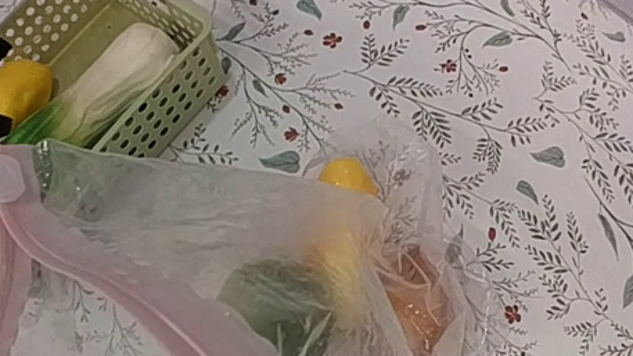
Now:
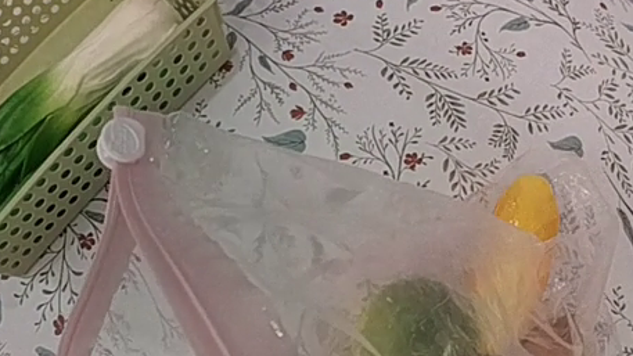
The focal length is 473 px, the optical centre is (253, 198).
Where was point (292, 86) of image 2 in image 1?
[286, 109]
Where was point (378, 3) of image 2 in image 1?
[365, 24]
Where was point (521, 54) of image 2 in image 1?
[504, 69]
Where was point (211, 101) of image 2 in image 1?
[209, 125]
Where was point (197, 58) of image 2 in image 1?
[194, 86]
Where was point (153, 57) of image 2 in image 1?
[152, 89]
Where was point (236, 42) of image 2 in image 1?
[230, 67]
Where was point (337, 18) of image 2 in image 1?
[326, 41]
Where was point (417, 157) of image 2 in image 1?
[405, 173]
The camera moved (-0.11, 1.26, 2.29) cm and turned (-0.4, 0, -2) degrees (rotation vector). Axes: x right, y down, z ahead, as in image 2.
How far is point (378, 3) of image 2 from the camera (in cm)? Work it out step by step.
In image 1: (365, 24)
Lens distortion: too large to triangulate
Estimated depth ≈ 38.1 cm
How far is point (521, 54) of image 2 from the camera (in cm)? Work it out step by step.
In image 1: (504, 69)
Lens distortion: too large to triangulate
Estimated depth ≈ 34.1 cm
